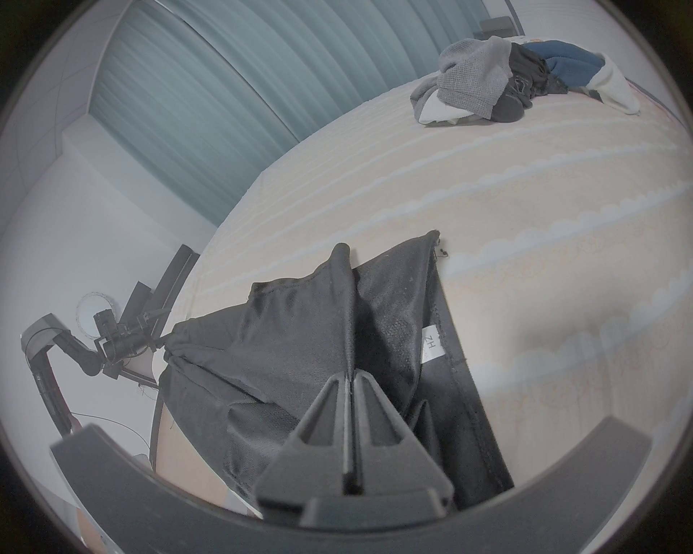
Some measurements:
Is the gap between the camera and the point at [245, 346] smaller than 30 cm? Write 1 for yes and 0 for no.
1

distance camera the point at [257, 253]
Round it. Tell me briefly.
Roughly 33 cm from the viewpoint.

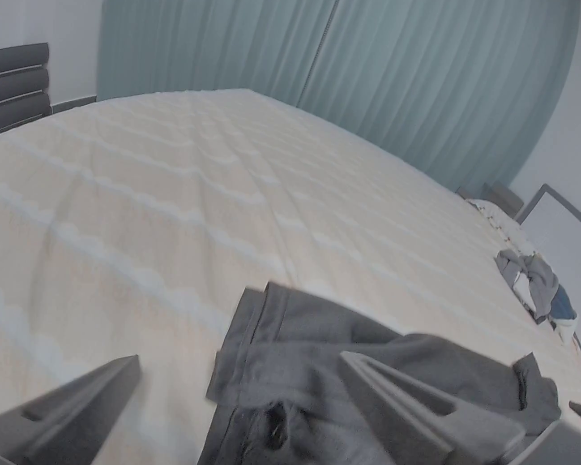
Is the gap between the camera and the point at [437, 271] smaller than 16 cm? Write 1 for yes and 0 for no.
0

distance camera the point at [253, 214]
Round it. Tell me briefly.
Roughly 25 cm from the viewpoint.

